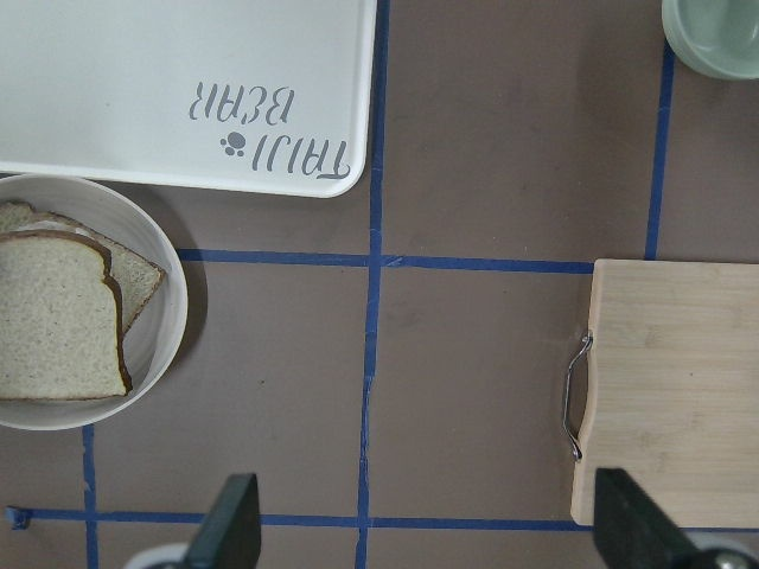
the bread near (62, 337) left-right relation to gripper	left
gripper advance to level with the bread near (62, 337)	11.4 inches
